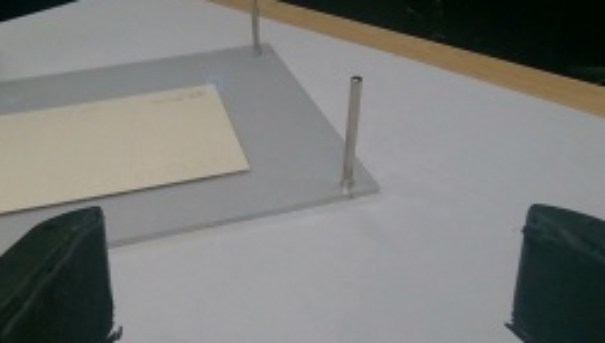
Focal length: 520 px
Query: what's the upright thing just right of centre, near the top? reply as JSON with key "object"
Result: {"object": "metal post"}
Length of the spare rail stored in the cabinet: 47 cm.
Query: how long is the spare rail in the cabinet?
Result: The spare rail is 47 cm long.
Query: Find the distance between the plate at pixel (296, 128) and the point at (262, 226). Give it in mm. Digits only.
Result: 111
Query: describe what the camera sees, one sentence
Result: A flat grey plate with upright metal posts and a beige card on it sits on a white surface, with two dark gripper fingers at the lower corners.
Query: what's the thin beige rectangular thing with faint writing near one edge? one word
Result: card
